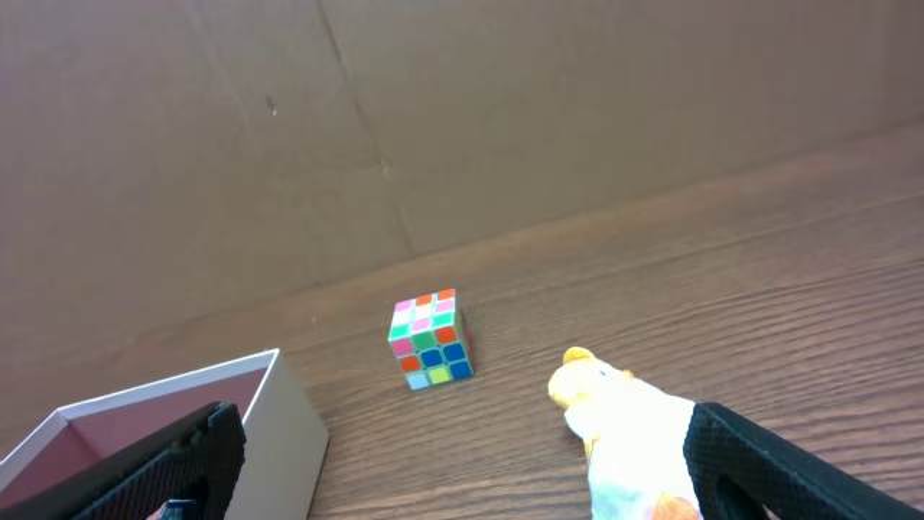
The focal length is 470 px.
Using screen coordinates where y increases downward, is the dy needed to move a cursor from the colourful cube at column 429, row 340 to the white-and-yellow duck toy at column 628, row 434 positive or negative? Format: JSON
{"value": "positive"}
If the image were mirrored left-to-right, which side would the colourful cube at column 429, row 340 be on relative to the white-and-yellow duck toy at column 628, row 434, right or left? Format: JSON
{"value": "right"}
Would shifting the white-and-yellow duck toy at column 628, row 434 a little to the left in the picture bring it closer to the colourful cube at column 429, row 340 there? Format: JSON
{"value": "yes"}
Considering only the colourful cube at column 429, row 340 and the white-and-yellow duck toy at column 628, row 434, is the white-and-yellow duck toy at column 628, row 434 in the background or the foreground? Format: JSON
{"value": "the foreground"}
